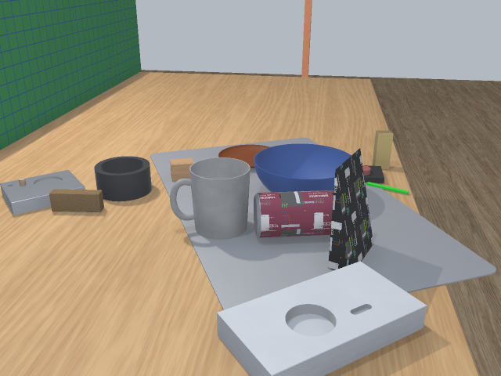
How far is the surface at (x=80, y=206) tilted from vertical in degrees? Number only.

0

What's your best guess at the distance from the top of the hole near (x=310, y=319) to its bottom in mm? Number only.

13

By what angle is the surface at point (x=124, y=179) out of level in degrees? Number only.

89

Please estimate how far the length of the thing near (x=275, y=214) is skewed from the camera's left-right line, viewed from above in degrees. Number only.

5

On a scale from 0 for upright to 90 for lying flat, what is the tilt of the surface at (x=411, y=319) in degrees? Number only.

0

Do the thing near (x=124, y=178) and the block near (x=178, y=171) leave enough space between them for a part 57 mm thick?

no

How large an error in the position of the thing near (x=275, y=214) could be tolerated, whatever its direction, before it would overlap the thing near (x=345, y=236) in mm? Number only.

12

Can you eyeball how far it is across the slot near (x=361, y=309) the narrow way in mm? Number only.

9

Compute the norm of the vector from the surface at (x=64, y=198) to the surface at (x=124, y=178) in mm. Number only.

100

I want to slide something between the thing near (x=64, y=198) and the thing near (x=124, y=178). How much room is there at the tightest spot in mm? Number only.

28

